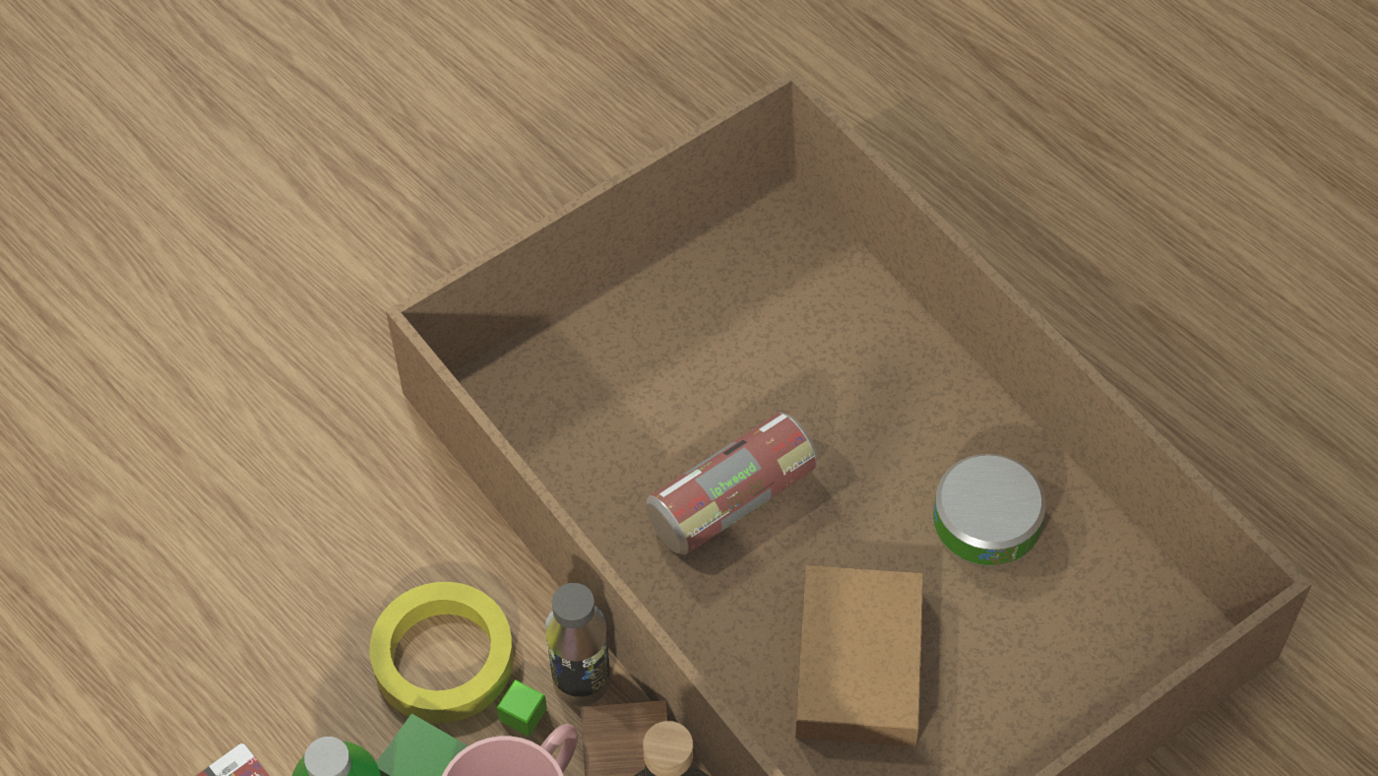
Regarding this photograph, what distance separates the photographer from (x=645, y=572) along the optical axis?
181.9 cm

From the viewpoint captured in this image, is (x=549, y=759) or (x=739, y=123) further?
(x=739, y=123)

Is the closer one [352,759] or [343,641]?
[352,759]

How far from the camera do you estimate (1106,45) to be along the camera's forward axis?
6.907 ft

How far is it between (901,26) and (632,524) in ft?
1.860

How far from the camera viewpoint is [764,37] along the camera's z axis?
211.5 cm

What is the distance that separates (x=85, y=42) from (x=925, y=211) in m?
0.797

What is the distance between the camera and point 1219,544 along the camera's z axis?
1.741 m

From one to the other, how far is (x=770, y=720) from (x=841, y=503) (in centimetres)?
19.5

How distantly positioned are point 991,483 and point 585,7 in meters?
0.621

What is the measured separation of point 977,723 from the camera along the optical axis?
1.747 meters

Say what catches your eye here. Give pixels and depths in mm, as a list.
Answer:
- can (731, 483): 1802 mm

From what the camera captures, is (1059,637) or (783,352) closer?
(1059,637)

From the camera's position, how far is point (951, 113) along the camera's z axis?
6.775 ft

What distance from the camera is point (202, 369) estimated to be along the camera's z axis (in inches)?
75.92

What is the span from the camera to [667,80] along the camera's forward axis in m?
2.089

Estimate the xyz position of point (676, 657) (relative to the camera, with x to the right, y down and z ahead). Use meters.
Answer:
(-0.009, 0.189, 1.650)

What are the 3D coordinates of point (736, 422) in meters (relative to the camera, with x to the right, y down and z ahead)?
(0.038, 0.028, 1.891)
